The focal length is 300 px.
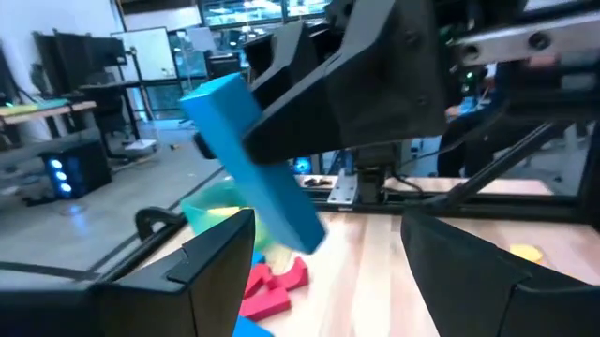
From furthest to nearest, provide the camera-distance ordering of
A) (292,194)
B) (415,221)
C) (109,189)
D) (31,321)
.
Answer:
(109,189)
(292,194)
(415,221)
(31,321)

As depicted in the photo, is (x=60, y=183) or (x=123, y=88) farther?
(x=123, y=88)

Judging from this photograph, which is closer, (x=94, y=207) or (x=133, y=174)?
(x=94, y=207)

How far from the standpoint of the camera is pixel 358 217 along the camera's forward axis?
58.9cm

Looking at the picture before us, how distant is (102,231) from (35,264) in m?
0.43

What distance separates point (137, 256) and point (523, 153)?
658 millimetres

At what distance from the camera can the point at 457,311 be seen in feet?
0.24

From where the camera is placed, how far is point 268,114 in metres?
0.11

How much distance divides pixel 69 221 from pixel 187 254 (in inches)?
122.78

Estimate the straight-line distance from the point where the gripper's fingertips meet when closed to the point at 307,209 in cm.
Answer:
2.2

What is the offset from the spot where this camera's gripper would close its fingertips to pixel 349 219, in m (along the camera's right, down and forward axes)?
(0.080, 0.073, 0.476)

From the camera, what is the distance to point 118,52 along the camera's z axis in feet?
11.90

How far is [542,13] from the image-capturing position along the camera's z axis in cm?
10.3

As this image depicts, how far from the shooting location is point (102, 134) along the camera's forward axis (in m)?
3.63

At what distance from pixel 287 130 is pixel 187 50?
15.282ft

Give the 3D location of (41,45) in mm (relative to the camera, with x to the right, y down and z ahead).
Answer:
(-2716, -1315, 3128)

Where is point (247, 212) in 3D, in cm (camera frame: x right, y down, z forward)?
(-1.8, 1.3, 10.1)

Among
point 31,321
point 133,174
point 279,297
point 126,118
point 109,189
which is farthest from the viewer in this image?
point 126,118

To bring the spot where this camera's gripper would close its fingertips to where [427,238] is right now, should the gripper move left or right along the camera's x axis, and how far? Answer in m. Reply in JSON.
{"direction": "right", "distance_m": 0.026}

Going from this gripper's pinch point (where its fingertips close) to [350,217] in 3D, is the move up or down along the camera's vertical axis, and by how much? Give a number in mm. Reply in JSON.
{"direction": "down", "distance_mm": 71}

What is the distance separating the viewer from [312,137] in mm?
110

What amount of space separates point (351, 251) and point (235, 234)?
437 mm

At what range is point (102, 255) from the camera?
200.1cm

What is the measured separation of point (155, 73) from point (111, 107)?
2.560ft

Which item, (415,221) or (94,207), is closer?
(415,221)

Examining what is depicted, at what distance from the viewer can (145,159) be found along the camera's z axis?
4004mm

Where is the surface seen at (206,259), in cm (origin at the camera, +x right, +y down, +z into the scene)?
(-2.1, 2.0, 6.7)
